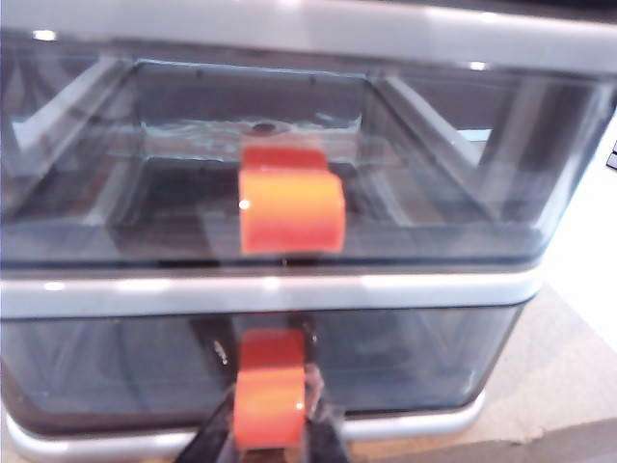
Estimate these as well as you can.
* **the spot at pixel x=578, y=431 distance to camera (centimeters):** 13.8
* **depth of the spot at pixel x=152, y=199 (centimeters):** 9.3
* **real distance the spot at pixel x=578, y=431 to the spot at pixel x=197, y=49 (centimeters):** 15.3
